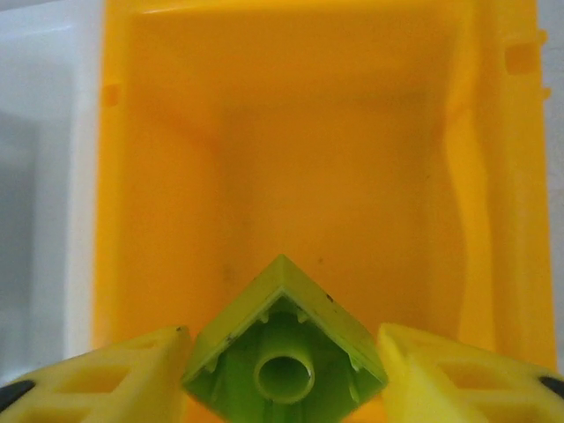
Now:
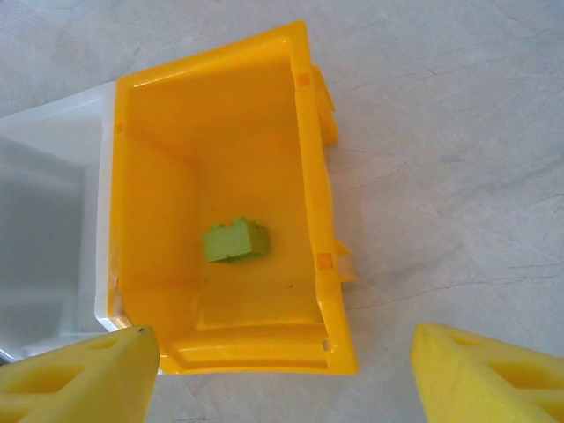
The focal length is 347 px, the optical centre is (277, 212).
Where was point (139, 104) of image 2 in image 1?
[149, 49]
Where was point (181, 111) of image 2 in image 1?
[216, 68]
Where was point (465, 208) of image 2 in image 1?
out of view
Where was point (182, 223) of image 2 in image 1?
[204, 250]
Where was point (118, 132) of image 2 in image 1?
[110, 104]
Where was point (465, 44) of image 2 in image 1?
out of view
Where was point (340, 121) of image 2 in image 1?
hidden
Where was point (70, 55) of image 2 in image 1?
out of view
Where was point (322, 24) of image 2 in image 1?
out of view
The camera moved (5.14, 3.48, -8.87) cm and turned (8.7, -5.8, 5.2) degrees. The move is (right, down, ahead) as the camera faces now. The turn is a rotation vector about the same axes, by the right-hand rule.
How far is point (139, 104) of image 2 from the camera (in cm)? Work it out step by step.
Match in image 1: (149, 49)
Lens distortion: small
Corrected for the turn = (149, 49) rotated by (-8.7, 5.8, -5.2) degrees = (183, 123)
Shift in x = 183 - 139 = 44 px
Pixels from centre = 183 - 277 = -94 px
Depth = (focal length * move right - pixels from centre * move ahead) / shift = (347 * 5.14 - (-94) * (-8.87)) / 44 = (1783.58 - 833.78) / 44 = 949.8 / 44 = 21.6 cm
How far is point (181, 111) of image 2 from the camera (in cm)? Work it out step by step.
Match in image 1: (216, 68)
Lens distortion: small
Corrected for the turn = (216, 68) rotated by (-8.7, 5.8, -5.2) degrees = (244, 132)
Shift in x = 244 - 181 = 63 px
Pixels from centre = 244 - 277 = -33 px
Depth = (focal length * move right - pixels from centre * move ahead) / shift = (347 * 5.14 - (-33) * (-8.87)) / 63 = (1783.58 - 292.71) / 63 = 1490.87 / 63 = 23.7 cm
